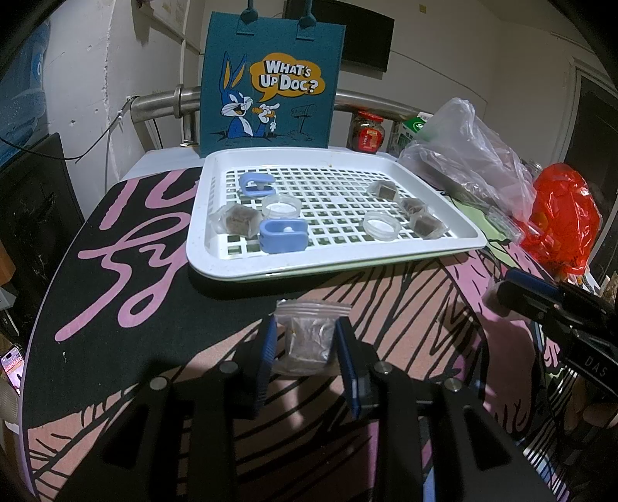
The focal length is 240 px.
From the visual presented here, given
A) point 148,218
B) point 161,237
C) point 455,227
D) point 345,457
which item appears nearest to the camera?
point 345,457

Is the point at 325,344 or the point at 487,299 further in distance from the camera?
the point at 487,299

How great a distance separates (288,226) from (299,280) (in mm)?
46

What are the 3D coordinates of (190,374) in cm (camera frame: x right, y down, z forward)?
(-7.1, 7.0, 12.2)

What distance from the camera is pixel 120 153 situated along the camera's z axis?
322 mm

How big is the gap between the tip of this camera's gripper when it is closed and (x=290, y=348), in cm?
2.4

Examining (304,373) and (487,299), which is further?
(487,299)

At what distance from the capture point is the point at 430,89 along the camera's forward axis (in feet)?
4.55

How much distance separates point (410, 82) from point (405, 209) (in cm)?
184.5

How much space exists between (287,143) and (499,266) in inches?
16.83

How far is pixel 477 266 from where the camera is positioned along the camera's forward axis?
24.2 centimetres

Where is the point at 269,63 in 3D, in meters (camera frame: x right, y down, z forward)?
(-0.068, -0.363, 0.320)

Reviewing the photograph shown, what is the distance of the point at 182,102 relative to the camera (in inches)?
14.45

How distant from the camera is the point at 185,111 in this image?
1.276ft

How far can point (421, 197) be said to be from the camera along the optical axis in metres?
0.32

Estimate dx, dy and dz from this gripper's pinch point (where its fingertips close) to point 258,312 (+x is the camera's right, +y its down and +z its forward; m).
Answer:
(-0.033, 0.002, 0.034)

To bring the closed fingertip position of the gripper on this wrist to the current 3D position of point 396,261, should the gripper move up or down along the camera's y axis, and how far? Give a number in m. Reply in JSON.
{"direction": "up", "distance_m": 0.034}

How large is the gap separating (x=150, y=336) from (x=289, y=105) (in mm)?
438

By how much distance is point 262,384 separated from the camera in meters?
0.08

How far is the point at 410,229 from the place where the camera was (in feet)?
0.83

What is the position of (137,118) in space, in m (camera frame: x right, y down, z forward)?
(-0.371, -0.313, 0.351)

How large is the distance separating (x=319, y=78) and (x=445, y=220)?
342 millimetres

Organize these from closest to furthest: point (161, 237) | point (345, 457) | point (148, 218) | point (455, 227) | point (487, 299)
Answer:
point (345, 457) < point (487, 299) < point (161, 237) < point (148, 218) < point (455, 227)

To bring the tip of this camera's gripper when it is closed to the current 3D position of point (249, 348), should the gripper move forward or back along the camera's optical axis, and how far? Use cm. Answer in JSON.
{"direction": "back", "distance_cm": 3.8}

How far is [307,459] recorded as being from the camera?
94 millimetres

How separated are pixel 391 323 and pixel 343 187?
0.672 ft

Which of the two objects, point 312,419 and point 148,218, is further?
point 148,218
